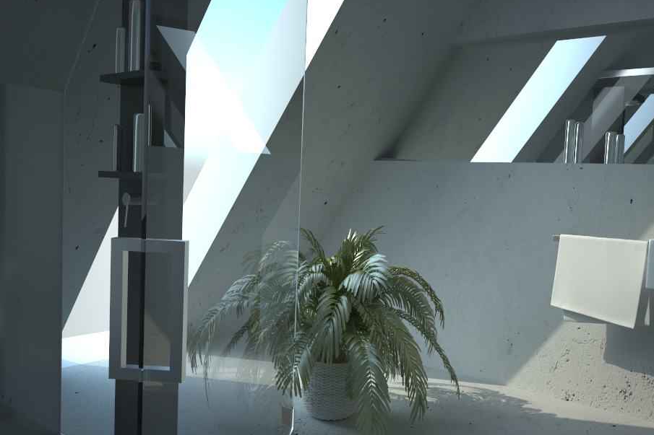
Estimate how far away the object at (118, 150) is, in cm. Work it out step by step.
Edges: (117, 124), (116, 171)
Actual size ≈ 14.7 cm
Apparent size = √((117 - 116)² + (171 - 124)²) = 47 px
Focal length ≈ 640 px
Depth = focal length × actual size / apparent size = 640 × 14.7 / 47 = 200.2 cm
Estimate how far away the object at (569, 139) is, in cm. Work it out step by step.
Edges: (570, 119), (568, 163)
Actual size ≈ 23.0 cm
Apparent size = √((570 - 568)² + (163 - 119)²) = 44 px
Depth = focal length × actual size / apparent size = 640 × 23.0 / 44 = 334.5 cm
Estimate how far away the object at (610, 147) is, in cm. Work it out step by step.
Edges: (611, 131), (610, 163)
Actual size ≈ 16.3 cm
Apparent size = √((611 - 610)² + (163 - 131)²) = 32 px
Depth = focal length × actual size / apparent size = 640 × 16.3 / 32 = 326.0 cm
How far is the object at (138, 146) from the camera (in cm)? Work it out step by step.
Edges: (139, 113), (137, 172)
Actual size ≈ 17.7 cm
Apparent size = √((139 - 137)² + (172 - 113)²) = 59 px
Depth = focal length × actual size / apparent size = 640 × 17.7 / 59 = 192.0 cm
